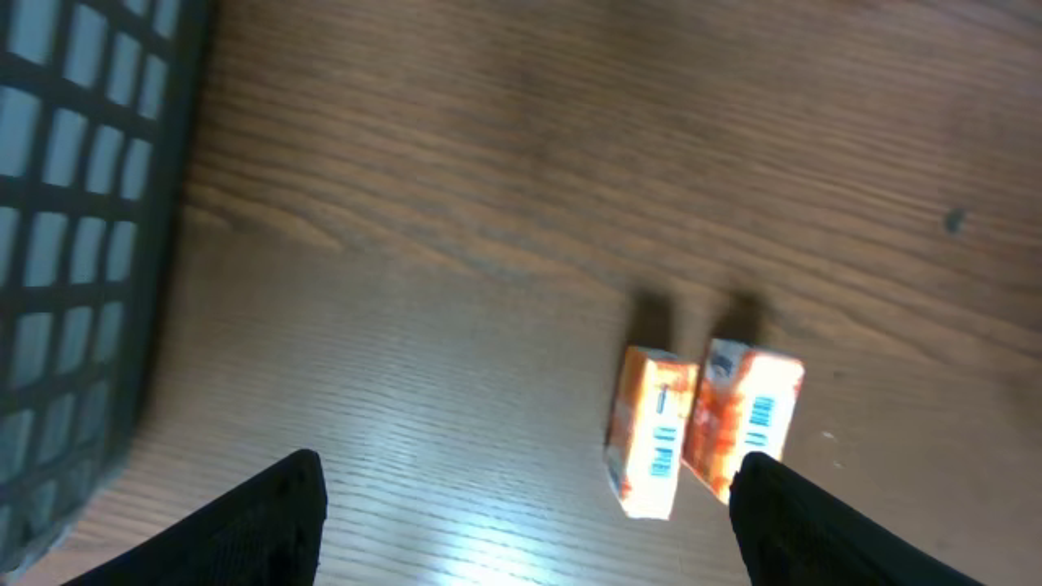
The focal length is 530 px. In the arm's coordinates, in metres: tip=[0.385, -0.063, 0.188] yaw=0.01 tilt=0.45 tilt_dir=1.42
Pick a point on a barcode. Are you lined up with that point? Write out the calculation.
Barcode: at (766, 404)
Spot straight below the gripper: (495, 350)
Error right in the image ~ 0.126 m
Error up in the image ~ -0.019 m
Image right, in the arm's axes = (cos(yaw), sin(yaw)) = (cos(0.01), sin(0.01)) = (1.000, 0.010)
Image up, in the arm's axes = (-sin(yaw), cos(yaw)) = (-0.010, 1.000)
Move = error right * image right + error up * image up = 0.126 * (1.000, 0.010) + (-0.019) * (-0.010, 1.000) = (0.126, -0.018) m
Target = tip + move = (0.385, -0.063) + (0.126, -0.018) = (0.511, -0.081) m
Distance to move = sqrt(0.126**2 + (-0.018)**2) = 0.127 m
Lined up (within 0.02 m)? 0.127 >= 0.02, so no
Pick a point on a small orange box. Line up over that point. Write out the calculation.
Small orange box: at (656, 381)
Spot straight below the gripper: (495, 350)
Error right in the image ~ 0.073 m
Error up in the image ~ -0.009 m
Image right, in the arm's axes = (cos(yaw), sin(yaw)) = (cos(0.01), sin(0.01)) = (1.000, 0.010)
Image up, in the arm's axes = (-sin(yaw), cos(yaw)) = (-0.010, 1.000)
Move = error right * image right + error up * image up = 0.073 * (1.000, 0.010) + (-0.009) * (-0.010, 1.000) = (0.073, -0.008) m
Target = tip + move = (0.385, -0.063) + (0.073, -0.008) = (0.458, -0.071) m
Distance to move = sqrt(0.073**2 + (-0.008)**2) = 0.073 m
Lined up before moving (within 0.02 m)? 0.073 >= 0.02, so no
